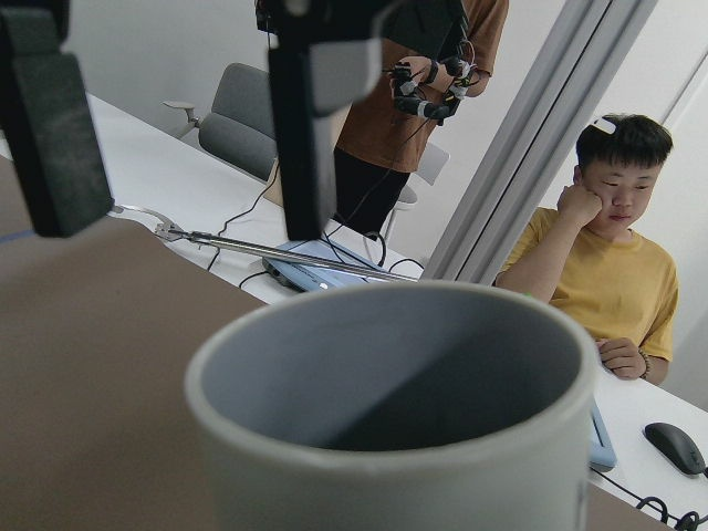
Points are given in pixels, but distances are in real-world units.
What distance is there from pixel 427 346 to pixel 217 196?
3.338 feet

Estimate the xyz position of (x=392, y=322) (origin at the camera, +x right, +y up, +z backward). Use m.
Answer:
(0.011, -0.017, -0.148)

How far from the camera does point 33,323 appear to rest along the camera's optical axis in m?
0.409

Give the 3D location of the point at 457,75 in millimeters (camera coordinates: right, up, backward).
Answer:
(221, 408, -1108)

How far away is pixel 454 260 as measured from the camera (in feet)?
1.569

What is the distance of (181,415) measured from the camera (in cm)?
38.8

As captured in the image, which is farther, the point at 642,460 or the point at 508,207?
the point at 642,460

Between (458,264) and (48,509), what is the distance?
35.8cm

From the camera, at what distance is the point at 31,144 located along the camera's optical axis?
136 mm

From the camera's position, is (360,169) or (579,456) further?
(360,169)

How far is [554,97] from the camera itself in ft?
1.371

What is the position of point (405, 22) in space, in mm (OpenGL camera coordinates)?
(99, 479, -1014)

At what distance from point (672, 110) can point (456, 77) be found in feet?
4.646

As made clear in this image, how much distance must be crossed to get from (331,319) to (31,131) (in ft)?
0.306

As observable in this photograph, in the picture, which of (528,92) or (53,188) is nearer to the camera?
(53,188)

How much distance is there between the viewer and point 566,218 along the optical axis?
3.876 ft

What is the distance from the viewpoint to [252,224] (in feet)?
3.423

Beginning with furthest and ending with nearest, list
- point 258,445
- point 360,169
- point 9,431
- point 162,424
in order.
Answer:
point 360,169 > point 162,424 > point 9,431 > point 258,445

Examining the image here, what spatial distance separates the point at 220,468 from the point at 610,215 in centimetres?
132.0

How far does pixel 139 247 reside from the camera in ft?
1.887

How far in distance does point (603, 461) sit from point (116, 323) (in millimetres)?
667

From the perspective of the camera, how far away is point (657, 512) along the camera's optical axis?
0.661 m

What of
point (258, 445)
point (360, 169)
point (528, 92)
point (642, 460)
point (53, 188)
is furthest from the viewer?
point (360, 169)
